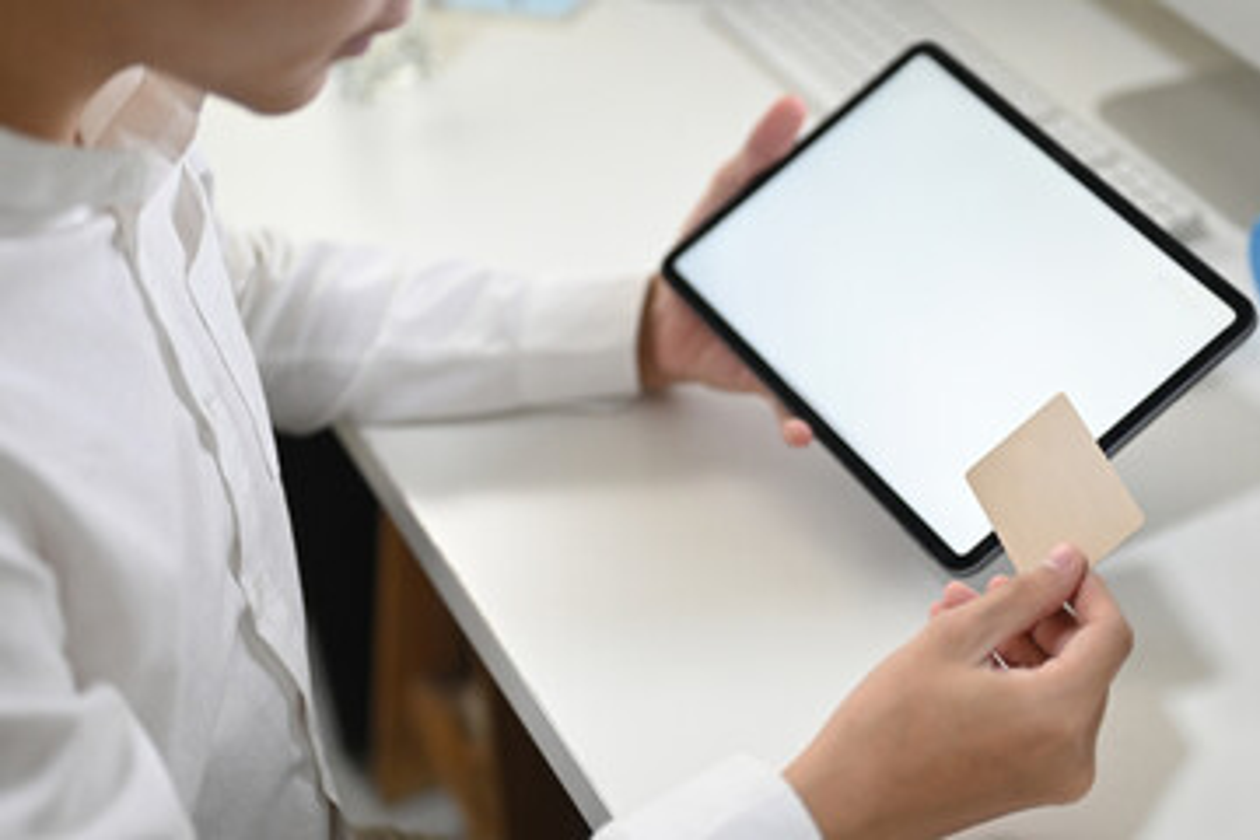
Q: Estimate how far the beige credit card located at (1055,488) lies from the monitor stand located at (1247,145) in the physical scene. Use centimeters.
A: Around 43.2 centimeters.
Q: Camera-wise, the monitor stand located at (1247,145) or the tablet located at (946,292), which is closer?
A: the tablet
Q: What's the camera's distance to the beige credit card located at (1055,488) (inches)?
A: I'd estimate 54.0 inches.
